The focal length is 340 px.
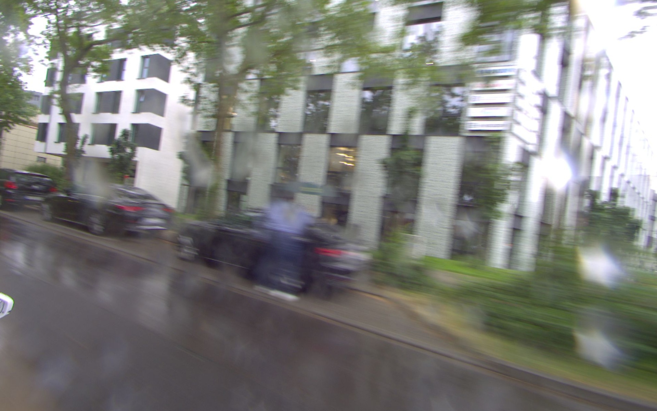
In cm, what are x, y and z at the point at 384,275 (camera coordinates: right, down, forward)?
(126, 136, 785)

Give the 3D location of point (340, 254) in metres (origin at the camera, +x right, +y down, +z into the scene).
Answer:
(0.19, 0.67, 5.93)

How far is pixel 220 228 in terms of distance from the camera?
7013 millimetres

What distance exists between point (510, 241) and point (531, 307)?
51.2 ft

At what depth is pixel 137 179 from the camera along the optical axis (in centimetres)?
3005

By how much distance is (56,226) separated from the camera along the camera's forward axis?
33.6ft

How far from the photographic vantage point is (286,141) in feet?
75.8

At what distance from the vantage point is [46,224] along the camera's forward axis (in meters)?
10.3

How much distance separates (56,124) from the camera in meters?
37.0

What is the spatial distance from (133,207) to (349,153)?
55.1 ft

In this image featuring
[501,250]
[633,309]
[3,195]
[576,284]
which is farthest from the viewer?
[501,250]

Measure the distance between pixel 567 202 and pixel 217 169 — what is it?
381 inches

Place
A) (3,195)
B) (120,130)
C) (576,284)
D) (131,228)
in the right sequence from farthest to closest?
(120,130) → (3,195) → (131,228) → (576,284)

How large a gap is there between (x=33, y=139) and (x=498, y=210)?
57.2 meters

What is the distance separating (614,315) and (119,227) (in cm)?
1048

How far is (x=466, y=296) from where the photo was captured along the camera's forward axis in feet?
21.0

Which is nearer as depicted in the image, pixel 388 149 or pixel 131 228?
pixel 131 228

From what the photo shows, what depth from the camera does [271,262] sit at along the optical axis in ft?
18.9

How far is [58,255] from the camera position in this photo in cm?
659

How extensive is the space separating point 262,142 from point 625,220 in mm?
23307

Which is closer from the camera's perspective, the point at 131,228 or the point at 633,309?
the point at 633,309

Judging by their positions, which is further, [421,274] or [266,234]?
[421,274]

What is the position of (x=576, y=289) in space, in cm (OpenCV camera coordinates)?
(392, 115, 539)
